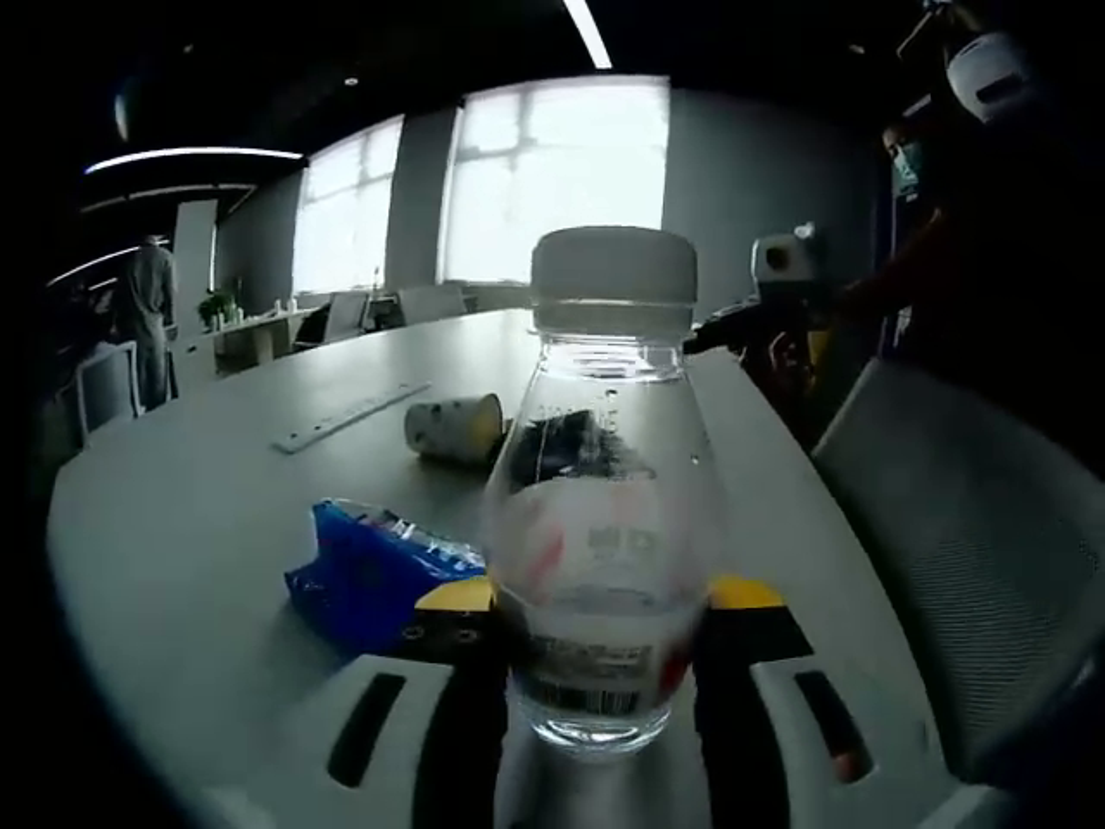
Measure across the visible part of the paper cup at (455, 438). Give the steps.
True span ≈ 5.5 cm
Edges: (450, 399), (458, 461)
Span in pixels = √((458 - 450)² + (461 - 399)²) = 63 px
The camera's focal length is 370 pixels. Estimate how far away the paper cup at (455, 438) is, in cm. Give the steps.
Distance from the camera = focal length × true span / span in pixels = 370 × 5.5 / 63 = 32.3 cm
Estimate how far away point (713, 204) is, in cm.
195.2
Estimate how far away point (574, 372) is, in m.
0.07
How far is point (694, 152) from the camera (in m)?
1.85
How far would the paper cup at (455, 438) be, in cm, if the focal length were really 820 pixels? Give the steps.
Distance from the camera = focal length × true span / span in pixels = 820 × 5.5 / 63 = 71.6 cm
